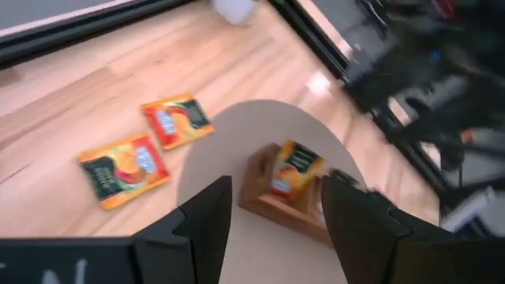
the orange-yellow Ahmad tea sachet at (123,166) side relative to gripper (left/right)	Left.
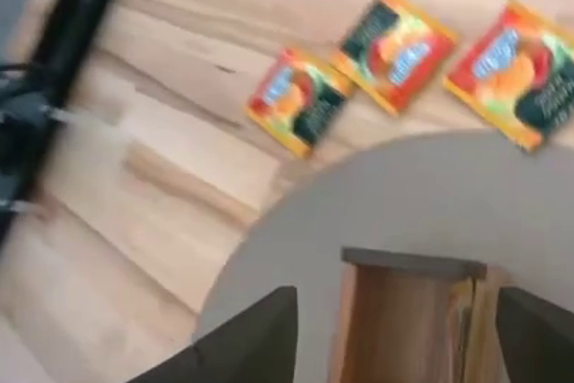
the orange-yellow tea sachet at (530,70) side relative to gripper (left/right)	Right.
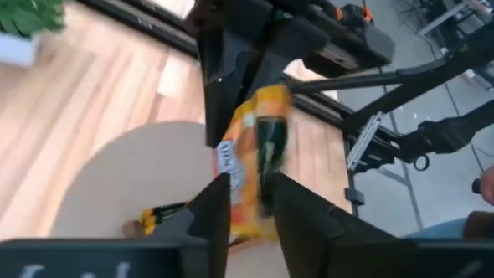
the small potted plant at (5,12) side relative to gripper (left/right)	Left.
